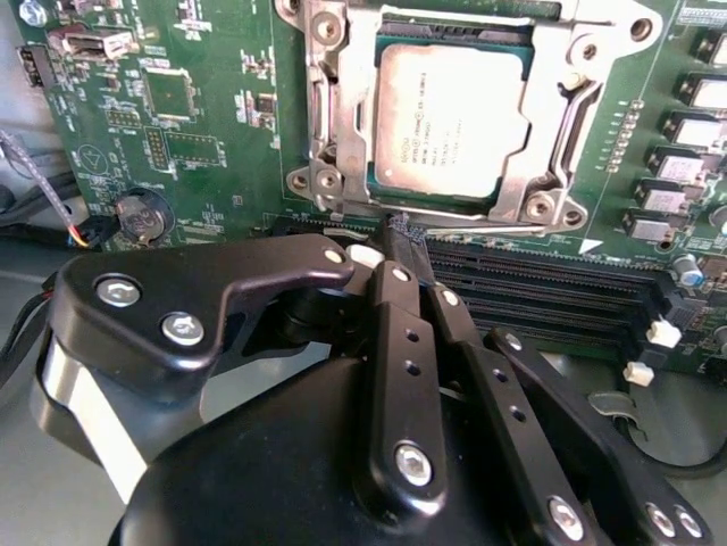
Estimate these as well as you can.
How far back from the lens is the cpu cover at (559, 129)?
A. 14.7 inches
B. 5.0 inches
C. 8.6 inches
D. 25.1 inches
B
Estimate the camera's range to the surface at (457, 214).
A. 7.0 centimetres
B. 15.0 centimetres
B
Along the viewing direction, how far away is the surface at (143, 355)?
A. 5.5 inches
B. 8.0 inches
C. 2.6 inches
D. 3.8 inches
C
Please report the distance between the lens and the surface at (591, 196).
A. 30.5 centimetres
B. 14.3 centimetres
B
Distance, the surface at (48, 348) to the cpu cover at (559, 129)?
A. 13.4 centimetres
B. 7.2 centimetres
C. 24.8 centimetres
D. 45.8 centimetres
A
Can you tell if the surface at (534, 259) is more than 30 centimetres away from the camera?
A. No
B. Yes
A
